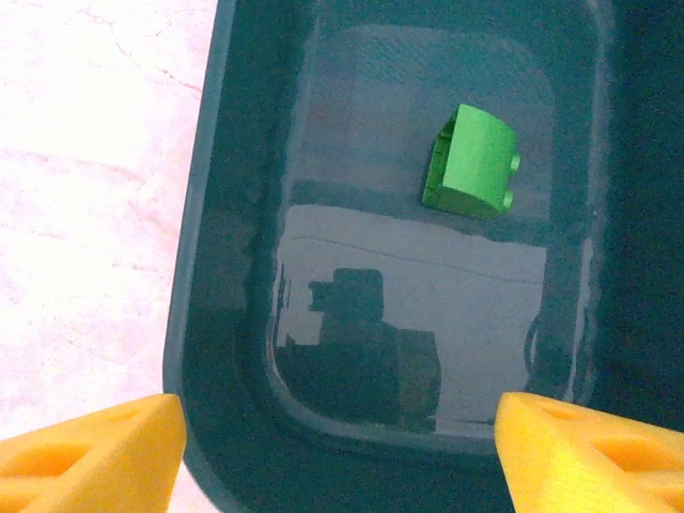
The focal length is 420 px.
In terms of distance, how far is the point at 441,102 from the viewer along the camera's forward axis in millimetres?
186

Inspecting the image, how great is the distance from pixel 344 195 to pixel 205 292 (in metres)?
0.083

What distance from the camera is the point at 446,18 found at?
18.9cm

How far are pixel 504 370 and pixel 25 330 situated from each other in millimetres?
208

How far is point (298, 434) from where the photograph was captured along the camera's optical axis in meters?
0.167

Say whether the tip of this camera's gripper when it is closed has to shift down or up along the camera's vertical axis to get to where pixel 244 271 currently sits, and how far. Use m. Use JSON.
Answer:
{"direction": "up", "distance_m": 0.030}

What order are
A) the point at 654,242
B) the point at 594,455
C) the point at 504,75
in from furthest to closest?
the point at 504,75 > the point at 654,242 > the point at 594,455

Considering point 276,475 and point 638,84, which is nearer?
point 276,475

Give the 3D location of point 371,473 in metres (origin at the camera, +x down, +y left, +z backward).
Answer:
(0.078, -0.013, -0.150)

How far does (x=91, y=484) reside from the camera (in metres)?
0.060

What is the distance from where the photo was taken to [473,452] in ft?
0.560

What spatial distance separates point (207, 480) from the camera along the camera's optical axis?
4.36 inches

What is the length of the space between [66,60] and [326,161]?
0.131 meters

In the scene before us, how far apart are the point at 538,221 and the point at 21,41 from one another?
0.250m

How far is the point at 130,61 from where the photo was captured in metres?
0.192

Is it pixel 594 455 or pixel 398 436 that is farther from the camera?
pixel 398 436

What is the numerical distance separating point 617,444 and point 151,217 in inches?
7.10

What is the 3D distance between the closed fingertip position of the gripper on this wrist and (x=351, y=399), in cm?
8.5

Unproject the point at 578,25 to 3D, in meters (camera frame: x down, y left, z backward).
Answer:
(-0.104, -0.109, -0.186)

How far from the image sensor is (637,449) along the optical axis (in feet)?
0.229

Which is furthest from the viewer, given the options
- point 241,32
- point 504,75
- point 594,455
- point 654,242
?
point 504,75

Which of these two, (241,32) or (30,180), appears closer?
(241,32)

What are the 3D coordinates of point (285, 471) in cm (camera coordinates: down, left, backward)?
(7.0, 1.6, -13.7)

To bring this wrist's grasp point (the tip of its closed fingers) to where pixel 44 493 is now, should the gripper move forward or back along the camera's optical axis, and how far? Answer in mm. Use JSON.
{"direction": "back", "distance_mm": 37}

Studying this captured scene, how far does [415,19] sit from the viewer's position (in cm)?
18.9

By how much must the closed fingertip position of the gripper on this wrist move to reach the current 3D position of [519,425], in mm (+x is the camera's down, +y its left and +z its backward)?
(-2, -36, 10)

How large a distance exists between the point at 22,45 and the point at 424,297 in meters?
0.218
